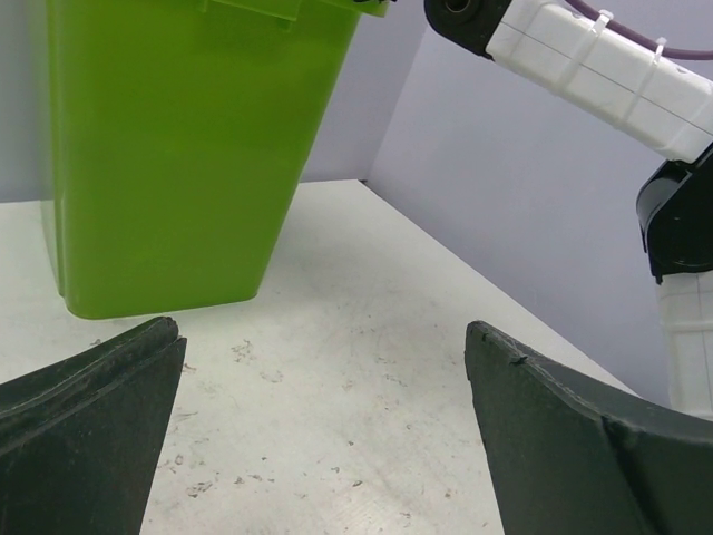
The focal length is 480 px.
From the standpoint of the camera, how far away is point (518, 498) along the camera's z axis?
10.5cm

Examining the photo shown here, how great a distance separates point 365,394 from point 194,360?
19.5 cm

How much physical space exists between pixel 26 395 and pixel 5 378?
0.429 metres

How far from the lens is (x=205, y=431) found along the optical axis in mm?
445

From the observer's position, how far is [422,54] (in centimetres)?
96.6

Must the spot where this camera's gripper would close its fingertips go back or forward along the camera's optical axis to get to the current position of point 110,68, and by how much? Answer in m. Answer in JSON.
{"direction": "forward", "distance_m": 0.207}

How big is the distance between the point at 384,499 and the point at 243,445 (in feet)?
0.471

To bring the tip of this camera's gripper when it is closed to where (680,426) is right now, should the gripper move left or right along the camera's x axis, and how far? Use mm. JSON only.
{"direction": "right", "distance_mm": 58}

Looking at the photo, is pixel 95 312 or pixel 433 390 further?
pixel 433 390

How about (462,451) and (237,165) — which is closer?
(237,165)

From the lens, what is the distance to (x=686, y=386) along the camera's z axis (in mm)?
415

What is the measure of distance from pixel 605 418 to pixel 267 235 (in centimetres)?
51.0

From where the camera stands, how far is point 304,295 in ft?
2.189

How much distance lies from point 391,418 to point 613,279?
480mm

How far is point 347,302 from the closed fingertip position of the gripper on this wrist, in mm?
539

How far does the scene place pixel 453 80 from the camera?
0.929 metres

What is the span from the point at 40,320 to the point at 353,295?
394mm

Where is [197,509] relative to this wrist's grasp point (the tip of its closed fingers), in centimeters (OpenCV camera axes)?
(-11.9, 18.0, 23.6)

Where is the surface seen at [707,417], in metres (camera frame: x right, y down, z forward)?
(0.299, 0.128, 0.417)

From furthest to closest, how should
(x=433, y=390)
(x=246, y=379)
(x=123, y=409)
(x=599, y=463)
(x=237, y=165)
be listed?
(x=433, y=390) → (x=246, y=379) → (x=237, y=165) → (x=123, y=409) → (x=599, y=463)

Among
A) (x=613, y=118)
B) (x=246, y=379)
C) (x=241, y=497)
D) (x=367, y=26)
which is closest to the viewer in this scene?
(x=613, y=118)

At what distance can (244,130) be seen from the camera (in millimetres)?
450

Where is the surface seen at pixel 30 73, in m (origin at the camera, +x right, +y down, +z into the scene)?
(-0.383, -0.229, 0.548)

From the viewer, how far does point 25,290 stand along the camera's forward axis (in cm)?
50.4

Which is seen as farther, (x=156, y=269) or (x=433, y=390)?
(x=433, y=390)

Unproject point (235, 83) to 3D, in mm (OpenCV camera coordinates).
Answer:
(-105, -159, 413)

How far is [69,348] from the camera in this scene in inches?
18.27
